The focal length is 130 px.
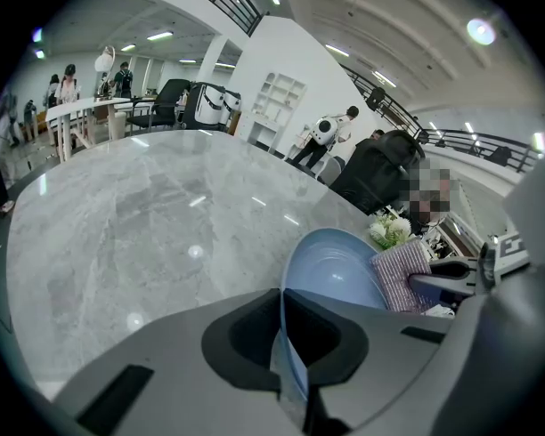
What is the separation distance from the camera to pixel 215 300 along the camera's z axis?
9.8 centimetres

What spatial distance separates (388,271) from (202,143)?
49.9 centimetres

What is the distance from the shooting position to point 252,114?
8.773ft

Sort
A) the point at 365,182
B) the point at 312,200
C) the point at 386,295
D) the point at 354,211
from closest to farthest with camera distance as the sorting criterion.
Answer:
the point at 386,295 < the point at 312,200 < the point at 354,211 < the point at 365,182

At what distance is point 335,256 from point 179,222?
0.212 metres

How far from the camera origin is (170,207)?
0.144m

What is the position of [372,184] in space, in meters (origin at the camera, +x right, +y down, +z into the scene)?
(0.560, -0.194, 0.637)

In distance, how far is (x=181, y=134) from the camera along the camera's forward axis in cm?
31.7

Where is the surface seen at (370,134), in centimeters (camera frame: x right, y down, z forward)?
(240.5, -211.1, 257.3)

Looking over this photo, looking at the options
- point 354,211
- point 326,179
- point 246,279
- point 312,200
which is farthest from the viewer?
point 326,179

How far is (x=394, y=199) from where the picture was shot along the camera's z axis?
66.5 cm

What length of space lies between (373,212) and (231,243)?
98.5 cm

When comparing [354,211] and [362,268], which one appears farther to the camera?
[354,211]

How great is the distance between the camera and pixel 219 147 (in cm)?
34.6

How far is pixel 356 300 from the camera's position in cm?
14.9

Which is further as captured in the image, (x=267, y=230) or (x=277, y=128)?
(x=277, y=128)

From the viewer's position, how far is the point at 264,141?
3.197 meters

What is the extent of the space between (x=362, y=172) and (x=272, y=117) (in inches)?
124.46

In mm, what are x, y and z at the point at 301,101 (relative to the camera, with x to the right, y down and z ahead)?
(632, -2708, 2537)

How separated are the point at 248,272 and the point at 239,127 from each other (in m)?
3.569

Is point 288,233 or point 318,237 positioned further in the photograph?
point 288,233

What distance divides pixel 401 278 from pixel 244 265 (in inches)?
9.22

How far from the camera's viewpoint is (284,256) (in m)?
0.165
